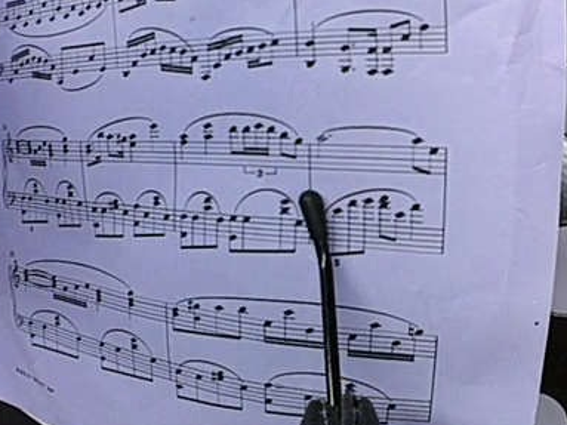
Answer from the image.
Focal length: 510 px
How far is the surface at column 344, row 99 to the surface at column 216, row 308, in inches? Format: JSON
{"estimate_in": 2.5}
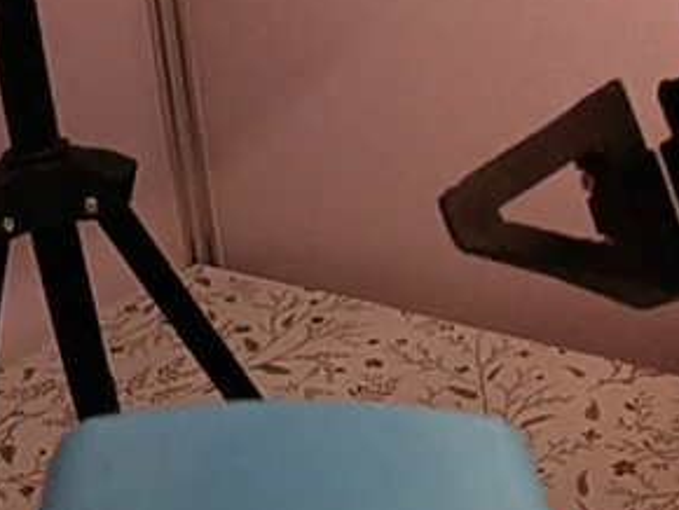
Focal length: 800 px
How far is the surface at column 357, row 328 to the surface at column 10, row 230, in inches? Format: JSON
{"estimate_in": 20.7}
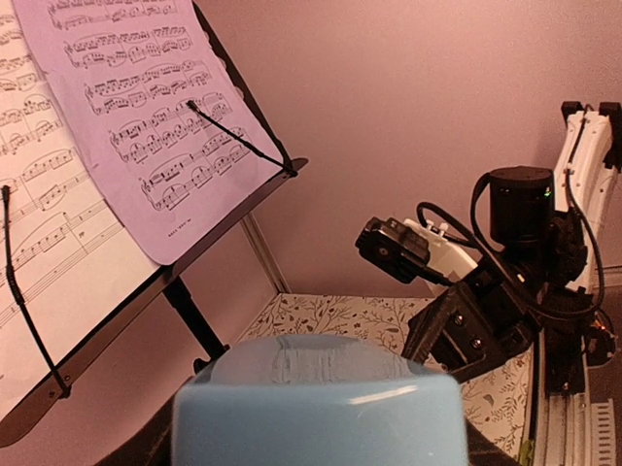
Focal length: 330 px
How far is the surface at column 231, row 189 to the surface at column 593, row 261, in inches? Format: JSON
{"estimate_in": 19.0}
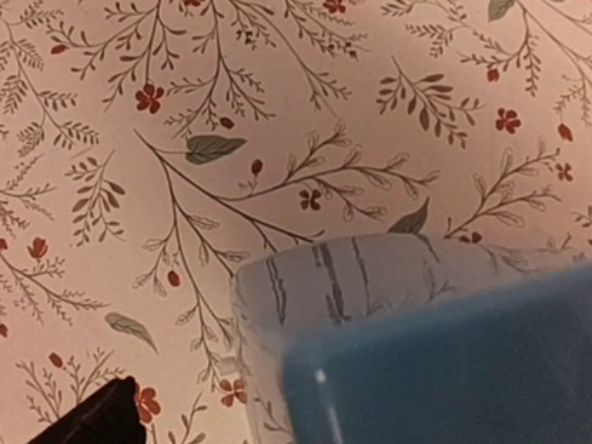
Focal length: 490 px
How far is the surface at column 149, row 231 to the surface at column 243, row 196, in inches? Format: JSON
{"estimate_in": 2.1}
